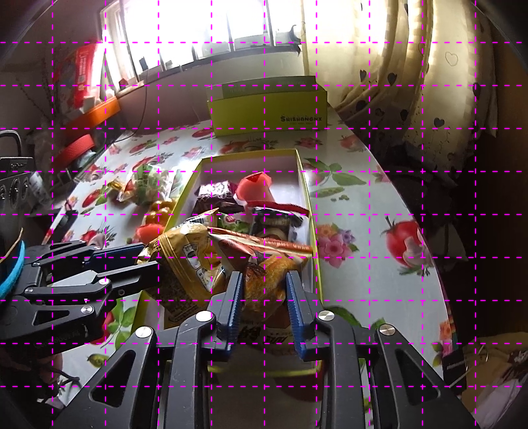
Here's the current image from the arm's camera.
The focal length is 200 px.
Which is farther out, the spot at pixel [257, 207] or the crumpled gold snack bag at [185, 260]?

The spot at pixel [257, 207].

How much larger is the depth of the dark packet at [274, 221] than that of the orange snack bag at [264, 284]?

About 0.072m.

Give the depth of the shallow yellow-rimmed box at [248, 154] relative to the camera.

About 0.293m.

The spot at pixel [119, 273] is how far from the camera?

About 0.106m.

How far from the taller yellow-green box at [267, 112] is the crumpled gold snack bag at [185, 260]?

About 0.390m.

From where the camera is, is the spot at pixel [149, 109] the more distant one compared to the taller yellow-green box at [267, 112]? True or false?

True.

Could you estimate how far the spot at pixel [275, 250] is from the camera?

About 0.138m.

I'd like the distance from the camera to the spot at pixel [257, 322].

About 0.116m.

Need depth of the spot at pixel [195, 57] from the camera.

About 0.512m.

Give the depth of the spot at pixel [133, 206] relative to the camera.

About 0.303m.

